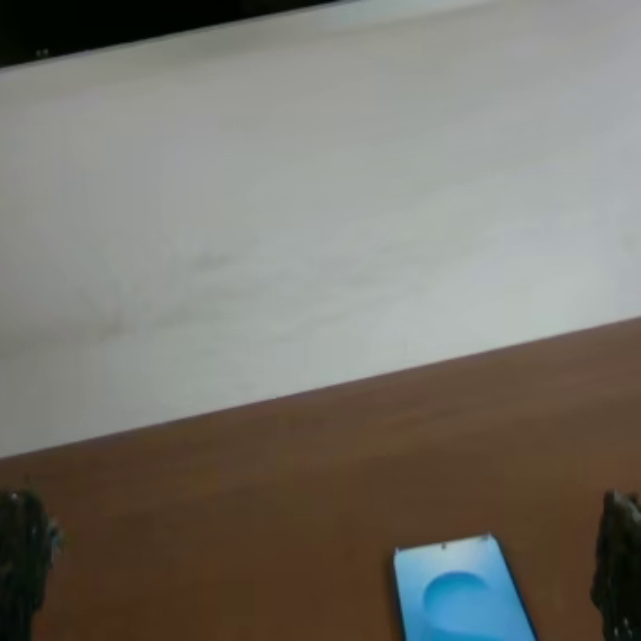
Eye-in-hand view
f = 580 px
pre-approach TCP alignment for the phone seen at (462, 604): Right: 8.0 centimetres and down: 24.6 centimetres.
fingertips to the phone seen at (462, 604) along approach axis: 17.5 centimetres.
